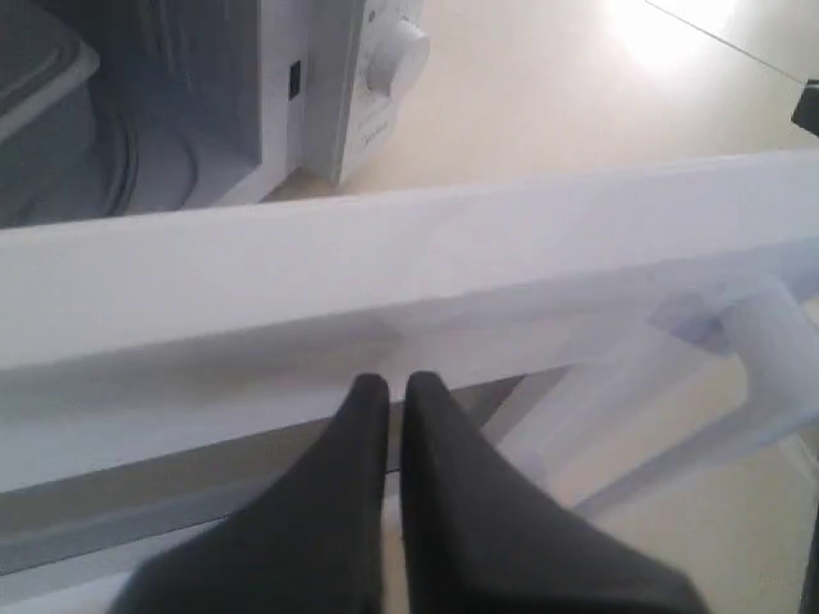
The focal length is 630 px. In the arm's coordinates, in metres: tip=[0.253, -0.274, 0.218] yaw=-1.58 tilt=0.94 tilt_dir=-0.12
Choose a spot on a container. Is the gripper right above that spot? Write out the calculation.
Container: pixel (32, 65)
Going straight down, the gripper lands at: (336, 595)
Offset right in the image ~ -0.154 m
Offset up in the image ~ 0.190 m
Image right, in the arm's axes = (cos(yaw), sin(yaw)) = (cos(-1.58), sin(-1.58)) = (-0.009, -1.000)
Image up, in the arm's axes = (-sin(yaw), cos(yaw)) = (1.000, -0.009)
Move = offset right * image right + offset up * image up = -0.154 * (-0.009, -1.000) + 0.190 * (1.000, -0.009) = (0.191, 0.152) m
Target = tip + move = (0.253, -0.274) + (0.191, 0.152) = (0.444, -0.122) m
Length of the move = sqrt(0.191**2 + 0.152**2) = 0.244 m
Lined up (within 0.02 m)? 0.244 >= 0.02, so no
